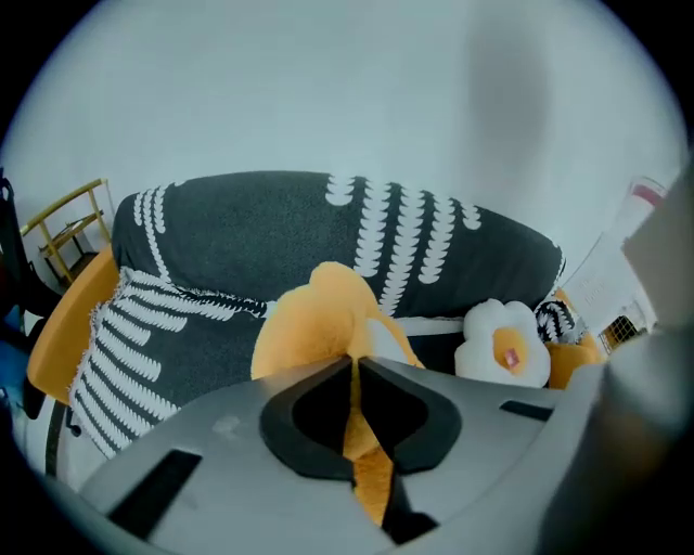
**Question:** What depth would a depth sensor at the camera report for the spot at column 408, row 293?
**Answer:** 0.336 m

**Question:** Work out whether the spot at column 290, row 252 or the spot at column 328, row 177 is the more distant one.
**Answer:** the spot at column 290, row 252

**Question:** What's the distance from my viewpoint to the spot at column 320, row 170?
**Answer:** 0.271 m

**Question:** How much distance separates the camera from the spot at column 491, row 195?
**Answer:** 0.273 m

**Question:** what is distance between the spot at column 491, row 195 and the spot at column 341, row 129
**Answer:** 0.340 m

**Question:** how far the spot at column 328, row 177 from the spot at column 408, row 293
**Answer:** 0.275 m

